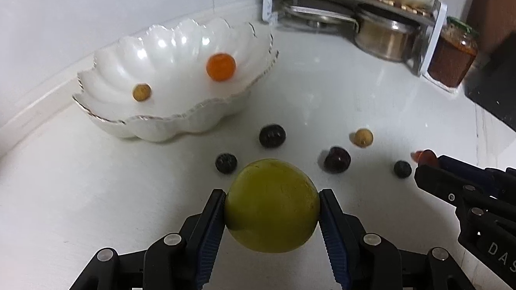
[request] To get the large green round fruit @ (x=273, y=201) over to the white scalloped bowl @ (x=139, y=56), would it have to move closer to the camera or farther from the camera?
[reply] Farther
[request] left or right: which way does the large green round fruit @ (x=273, y=201) go to reach the white scalloped bowl @ (x=139, y=56)?
[reply] Left
[request] is the white scalloped bowl @ (x=139, y=56) down or up from the large green round fruit @ (x=273, y=201) in the photo? one word answer
[reply] Up
[request] From what you can see, is the large green round fruit @ (x=273, y=201) narrow enough to fit between fingers opened to 1.7 cm? Yes or no?
[reply] No
